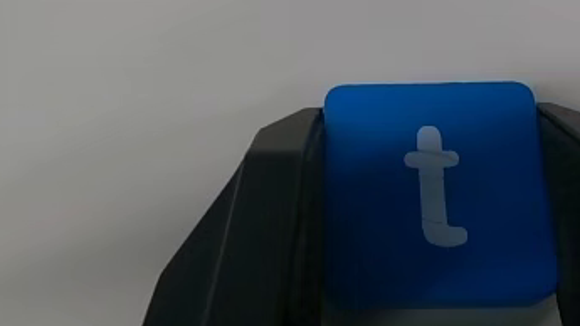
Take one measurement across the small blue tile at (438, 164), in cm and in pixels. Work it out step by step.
True size ≈ 3.0 cm
Endpoints: (437, 85), (440, 307)
Size in pixels = sqrt((440 - 437)^2 + (307 - 85)^2) = 222 px
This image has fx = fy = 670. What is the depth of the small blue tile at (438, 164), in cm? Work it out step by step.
Distance = focal length * true size / size in pixels = 670 * 3.0 / 222 = 9.1 cm
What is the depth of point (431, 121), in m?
0.093
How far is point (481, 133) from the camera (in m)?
0.092
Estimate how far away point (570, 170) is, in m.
0.081
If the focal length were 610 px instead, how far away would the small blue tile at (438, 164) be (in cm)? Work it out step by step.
Distance = focal length * true size / size in pixels = 610 * 3.0 / 222 = 8.2 cm
